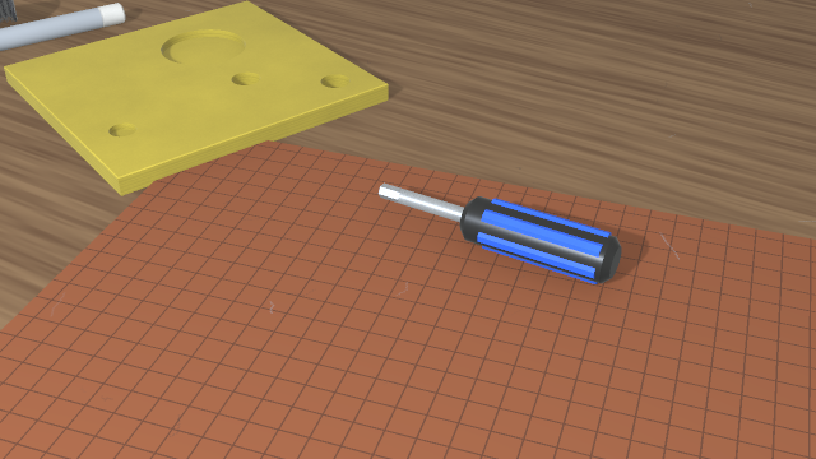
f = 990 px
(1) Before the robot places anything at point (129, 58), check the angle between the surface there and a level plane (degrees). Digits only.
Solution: 0
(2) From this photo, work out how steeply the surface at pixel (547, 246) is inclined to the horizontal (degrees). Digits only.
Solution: 68
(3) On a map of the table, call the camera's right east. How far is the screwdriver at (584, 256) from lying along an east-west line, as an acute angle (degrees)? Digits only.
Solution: 29
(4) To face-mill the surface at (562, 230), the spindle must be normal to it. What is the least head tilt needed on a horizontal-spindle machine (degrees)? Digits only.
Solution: 82
